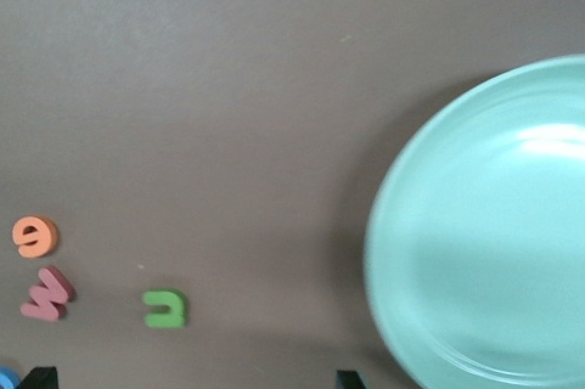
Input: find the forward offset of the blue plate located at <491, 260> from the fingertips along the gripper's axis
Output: The forward offset of the blue plate located at <491, 260> from the gripper's fingertips along the gripper's axis is 9.9 cm.
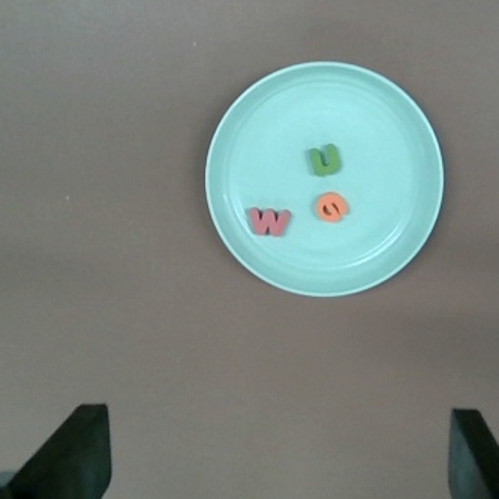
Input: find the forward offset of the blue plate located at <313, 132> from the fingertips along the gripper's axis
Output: The forward offset of the blue plate located at <313, 132> from the gripper's fingertips along the gripper's axis is 34.5 cm.
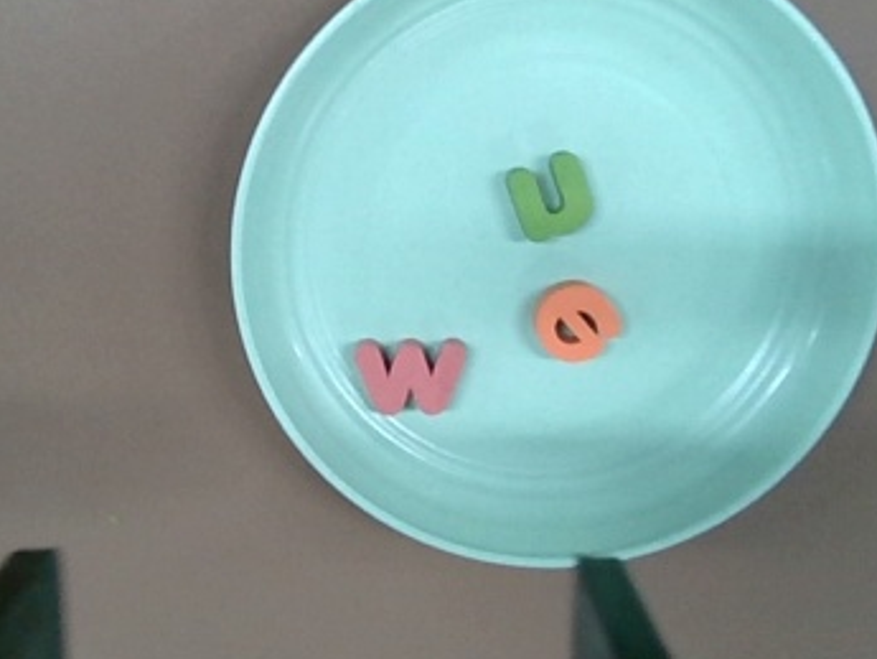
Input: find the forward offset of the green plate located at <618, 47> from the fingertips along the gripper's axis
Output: The forward offset of the green plate located at <618, 47> from the gripper's fingertips along the gripper's axis is 15.0 cm.
